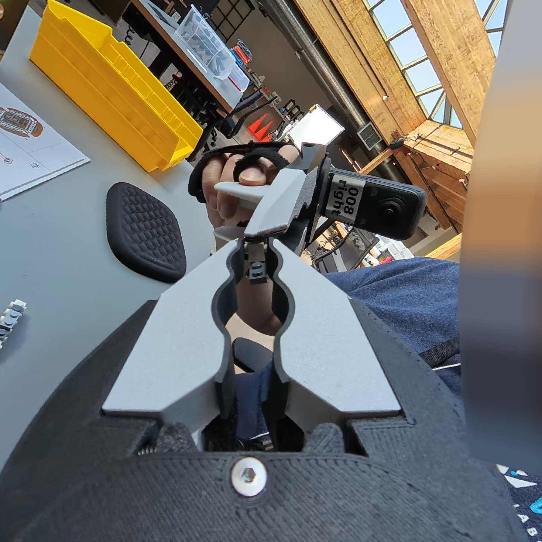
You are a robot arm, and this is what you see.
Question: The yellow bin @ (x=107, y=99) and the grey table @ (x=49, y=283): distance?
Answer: 40.7 cm

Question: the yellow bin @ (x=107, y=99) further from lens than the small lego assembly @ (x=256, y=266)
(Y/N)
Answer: Y

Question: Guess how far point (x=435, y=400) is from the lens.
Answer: 6.8 cm

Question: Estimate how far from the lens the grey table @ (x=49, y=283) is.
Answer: 28.9 cm

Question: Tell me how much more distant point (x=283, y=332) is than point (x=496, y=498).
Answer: 3.0 cm

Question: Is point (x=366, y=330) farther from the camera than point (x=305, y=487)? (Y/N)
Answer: Y

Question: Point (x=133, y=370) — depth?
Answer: 7.1 cm

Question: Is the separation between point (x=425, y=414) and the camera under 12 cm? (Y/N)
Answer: Y

